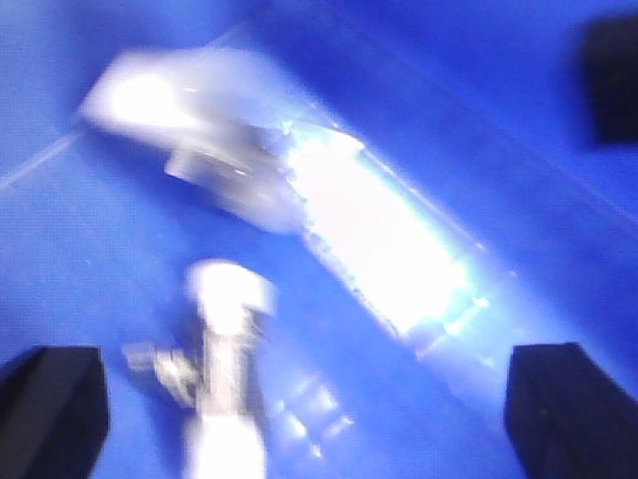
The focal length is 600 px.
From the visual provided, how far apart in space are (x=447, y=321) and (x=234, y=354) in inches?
4.18

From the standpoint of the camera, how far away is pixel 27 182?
0.344 metres

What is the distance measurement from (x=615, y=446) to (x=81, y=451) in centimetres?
8.0

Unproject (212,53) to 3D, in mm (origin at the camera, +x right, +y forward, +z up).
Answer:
(-68, 380, 119)

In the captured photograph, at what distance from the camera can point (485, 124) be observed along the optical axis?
13.57 inches

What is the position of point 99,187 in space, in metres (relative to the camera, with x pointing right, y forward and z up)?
(-0.125, 0.341, 0.030)

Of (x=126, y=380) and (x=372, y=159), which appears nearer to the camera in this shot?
(x=126, y=380)

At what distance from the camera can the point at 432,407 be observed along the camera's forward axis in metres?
0.284

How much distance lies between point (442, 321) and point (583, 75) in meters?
0.193

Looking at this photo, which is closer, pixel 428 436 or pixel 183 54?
pixel 428 436

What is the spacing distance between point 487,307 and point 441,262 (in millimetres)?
32

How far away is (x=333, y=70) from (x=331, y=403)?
203mm

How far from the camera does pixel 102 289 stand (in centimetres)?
31.4

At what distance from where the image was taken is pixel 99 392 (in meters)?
0.109

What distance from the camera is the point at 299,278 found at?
0.314 m

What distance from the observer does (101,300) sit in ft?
1.017

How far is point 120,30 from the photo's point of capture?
0.319 m

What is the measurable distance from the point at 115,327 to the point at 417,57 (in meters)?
0.231

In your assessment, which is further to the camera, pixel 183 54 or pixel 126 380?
pixel 183 54

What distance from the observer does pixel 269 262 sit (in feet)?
1.046

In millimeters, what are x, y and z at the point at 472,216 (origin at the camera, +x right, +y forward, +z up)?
(82, 325, 12)
